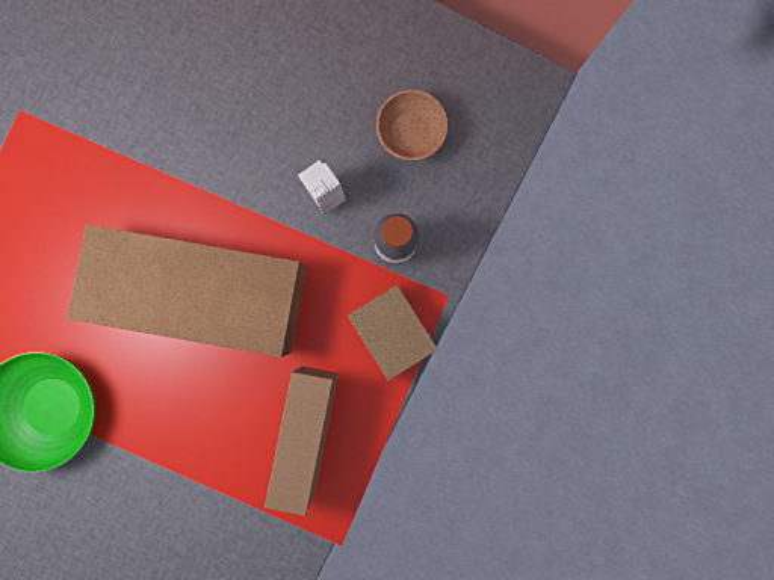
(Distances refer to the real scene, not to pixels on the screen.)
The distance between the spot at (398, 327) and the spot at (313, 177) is 18.6 centimeters.
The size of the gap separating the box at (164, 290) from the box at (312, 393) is 1.9 centimeters.
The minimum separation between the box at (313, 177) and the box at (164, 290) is 6.6 centimeters.
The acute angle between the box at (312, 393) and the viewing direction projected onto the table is 6°.
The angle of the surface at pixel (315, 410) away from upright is 90°.
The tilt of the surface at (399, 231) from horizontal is 0°.
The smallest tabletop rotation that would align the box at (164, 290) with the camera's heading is 84°.
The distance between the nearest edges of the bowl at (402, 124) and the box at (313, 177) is 6.9 centimeters.
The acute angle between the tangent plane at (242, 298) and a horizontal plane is 0°.
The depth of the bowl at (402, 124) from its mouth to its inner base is 2.4 centimeters.
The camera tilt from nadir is 3°.
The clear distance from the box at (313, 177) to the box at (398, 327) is 11.8 centimeters.
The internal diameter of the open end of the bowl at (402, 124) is 7.7 centimeters.
